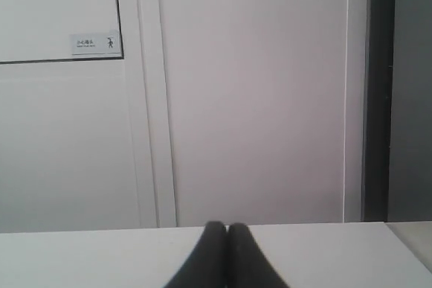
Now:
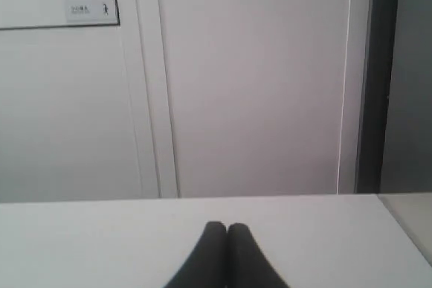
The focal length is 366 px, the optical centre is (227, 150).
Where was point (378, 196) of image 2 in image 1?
[386, 223]
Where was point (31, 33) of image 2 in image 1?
[36, 67]
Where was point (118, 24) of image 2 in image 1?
[122, 57]
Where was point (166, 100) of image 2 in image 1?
[167, 131]
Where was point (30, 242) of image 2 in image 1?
[17, 269]
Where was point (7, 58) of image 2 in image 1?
[11, 91]
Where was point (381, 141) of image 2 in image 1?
[386, 173]
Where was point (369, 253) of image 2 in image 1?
[380, 278]
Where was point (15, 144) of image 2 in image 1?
[13, 177]
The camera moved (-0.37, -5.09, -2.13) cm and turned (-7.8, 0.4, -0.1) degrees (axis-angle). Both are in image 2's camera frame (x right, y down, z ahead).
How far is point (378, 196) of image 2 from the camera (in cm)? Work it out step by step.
Same point in image 1: (386, 223)
Lens distortion: small
With the camera's turn undone = (386, 223) rotated by (7.8, -0.4, 0.1) degrees = (380, 172)
Disparity in y = 172 − 196 = -24 px
Pixels from centre = 172 − 150 = 22 px
Depth = (focal length × move down − pixels from centre × move ahead) ÷ disparity = (366 × (-5.09) − 22 × (-2.13)) ÷ (-24) = (-1862.94 − (-46.86)) ÷ (-24) = -1816.08 ÷ (-24) = 75.7 cm
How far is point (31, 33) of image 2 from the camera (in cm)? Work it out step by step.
Same point in image 1: (36, 67)
Lens distortion: small
With the camera's turn undone = (36, 67) rotated by (7.8, -0.4, 0.1) degrees = (25, 12)
Disparity in y = 12 − 33 = -21 px
Pixels from centre = 12 − 150 = -138 px
Depth = (focal length × move down − pixels from centre × move ahead) ÷ disparity = (366 × (-5.09) − (-138) × (-2.13)) ÷ (-21) = (-1862.94 − 293.94) ÷ (-21) = -2156.88 ÷ (-21) = 102.7 cm
